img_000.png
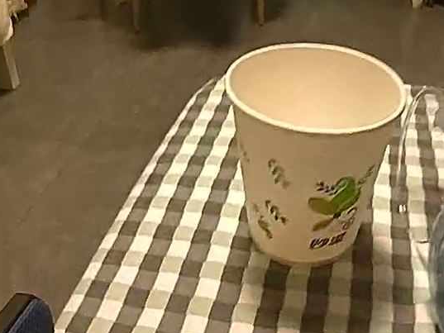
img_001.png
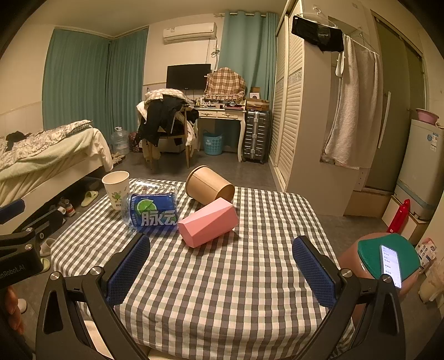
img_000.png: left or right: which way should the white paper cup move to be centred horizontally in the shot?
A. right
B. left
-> B
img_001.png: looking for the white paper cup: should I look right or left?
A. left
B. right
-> A
